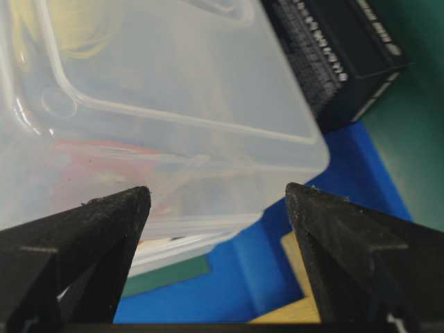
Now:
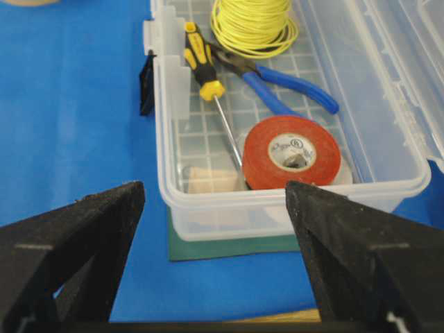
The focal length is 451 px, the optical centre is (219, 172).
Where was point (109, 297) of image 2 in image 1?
on the gripper
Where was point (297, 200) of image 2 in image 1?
on the gripper
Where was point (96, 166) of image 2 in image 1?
out of view
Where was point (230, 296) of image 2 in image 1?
out of view
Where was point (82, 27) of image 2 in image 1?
out of view
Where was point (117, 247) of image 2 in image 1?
on the gripper
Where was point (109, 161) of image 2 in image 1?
out of view
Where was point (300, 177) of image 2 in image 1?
hidden
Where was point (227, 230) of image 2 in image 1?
hidden
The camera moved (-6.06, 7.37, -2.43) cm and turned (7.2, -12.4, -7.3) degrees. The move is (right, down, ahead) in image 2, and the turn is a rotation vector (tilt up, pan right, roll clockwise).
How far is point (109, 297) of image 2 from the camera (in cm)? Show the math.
Match in image 1: it moves with the camera, so can't triangulate
Depth ≈ 13.1 cm
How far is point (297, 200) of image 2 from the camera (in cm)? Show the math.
Match in image 1: it moves with the camera, so can't triangulate
Depth ≈ 14.2 cm
